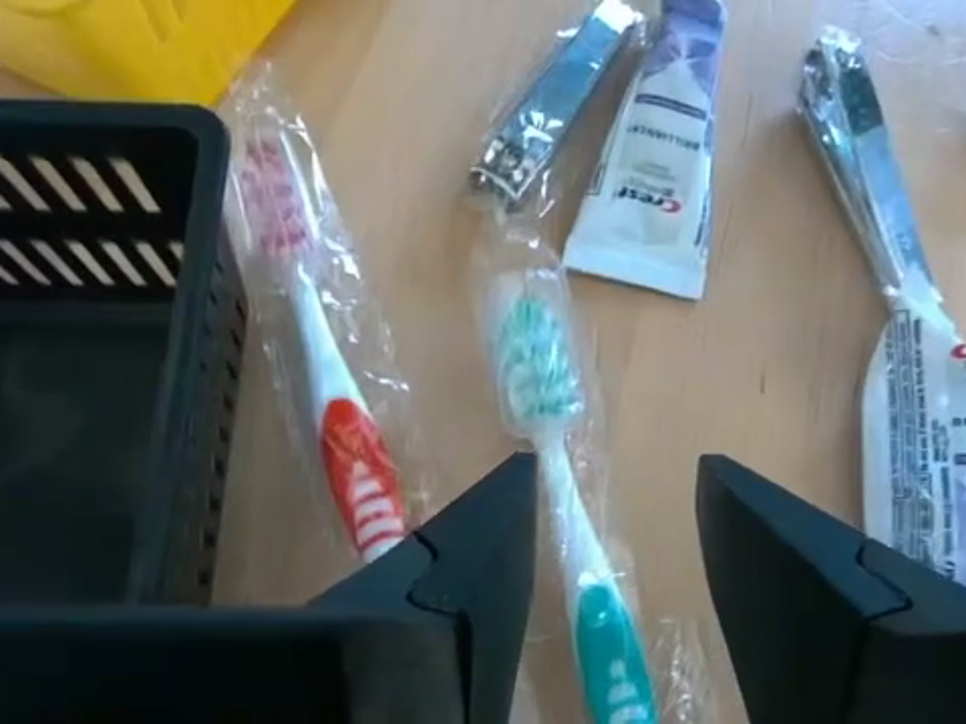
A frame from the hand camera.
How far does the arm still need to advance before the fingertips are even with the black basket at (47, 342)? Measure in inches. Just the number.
1.8
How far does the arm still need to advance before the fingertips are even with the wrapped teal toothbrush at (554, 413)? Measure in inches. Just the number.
1.4
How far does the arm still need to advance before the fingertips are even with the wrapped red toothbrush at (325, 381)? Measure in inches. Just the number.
1.6
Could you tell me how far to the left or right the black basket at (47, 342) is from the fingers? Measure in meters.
left by 0.128
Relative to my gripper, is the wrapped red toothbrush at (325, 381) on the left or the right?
left
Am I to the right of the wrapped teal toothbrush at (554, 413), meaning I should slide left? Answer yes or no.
yes
